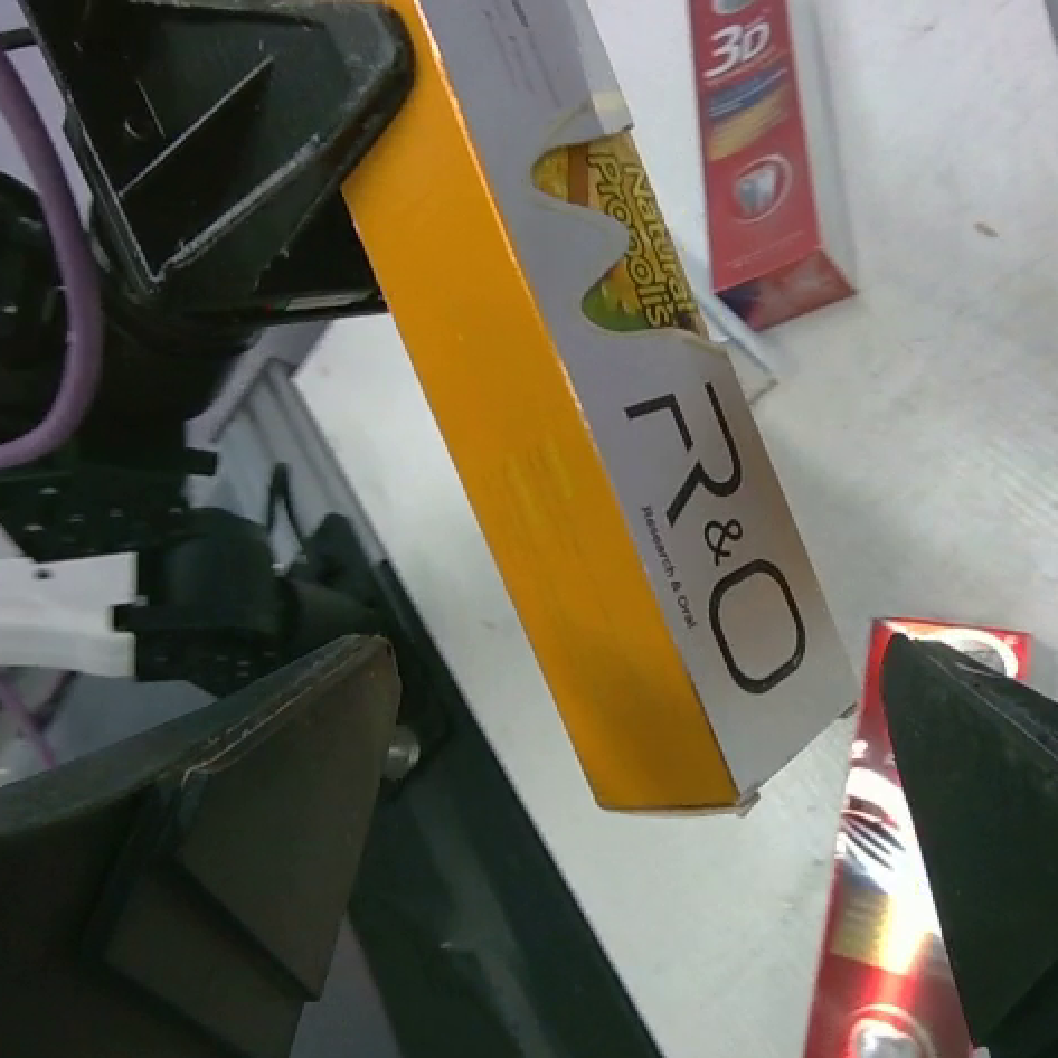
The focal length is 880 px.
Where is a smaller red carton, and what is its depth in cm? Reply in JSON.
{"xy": [777, 224], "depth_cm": 39.5}
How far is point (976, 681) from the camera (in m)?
0.117
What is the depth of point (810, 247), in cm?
38.0
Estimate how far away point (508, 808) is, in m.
0.448
